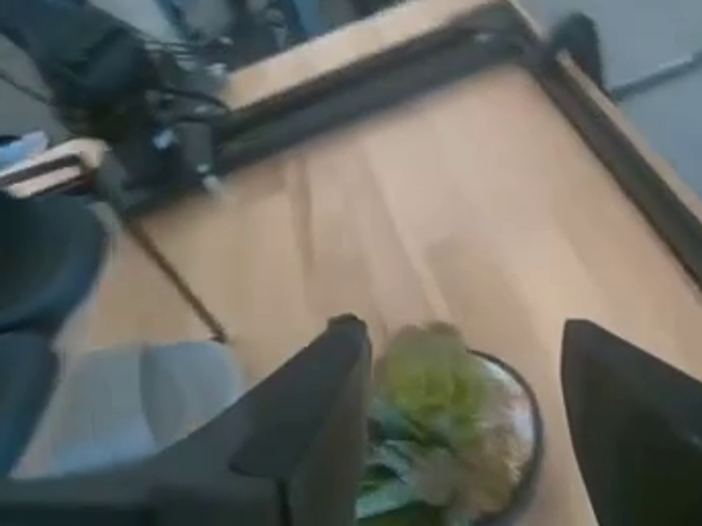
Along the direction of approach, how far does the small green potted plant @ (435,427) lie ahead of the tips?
159 millimeters
